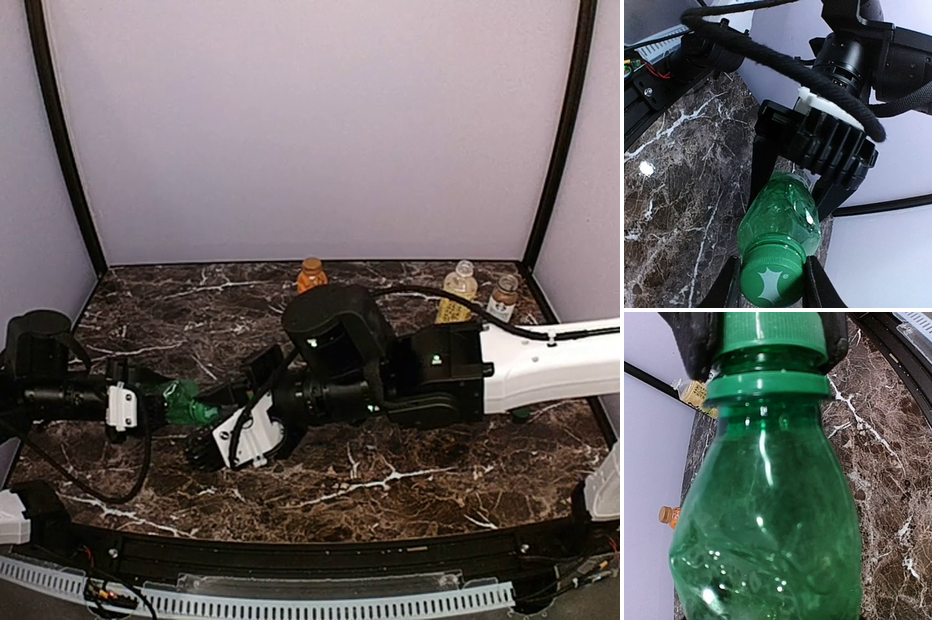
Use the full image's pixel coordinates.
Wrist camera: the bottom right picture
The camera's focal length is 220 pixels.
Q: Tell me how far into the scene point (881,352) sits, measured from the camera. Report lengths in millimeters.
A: approximately 338 millimeters
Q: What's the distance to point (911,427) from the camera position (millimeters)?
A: approximately 264 millimeters
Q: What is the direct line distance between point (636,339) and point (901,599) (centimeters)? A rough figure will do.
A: approximately 105 centimeters
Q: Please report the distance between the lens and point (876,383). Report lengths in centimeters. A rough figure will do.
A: approximately 33 centimeters
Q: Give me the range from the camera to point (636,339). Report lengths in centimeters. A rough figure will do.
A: approximately 64 centimeters
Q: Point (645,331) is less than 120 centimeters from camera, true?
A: yes
